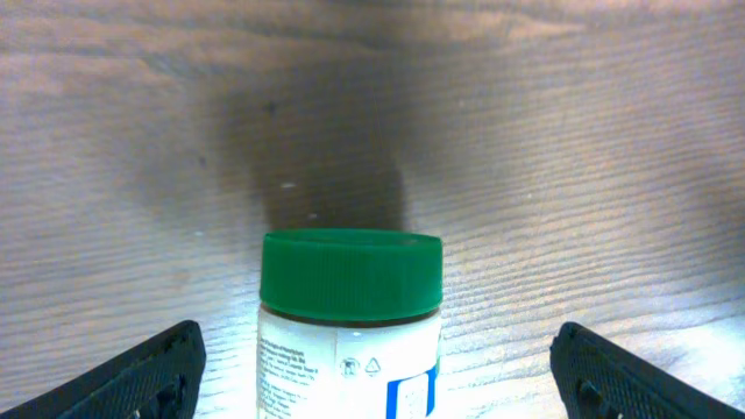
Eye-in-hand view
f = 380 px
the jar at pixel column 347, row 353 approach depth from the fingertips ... 7 mm
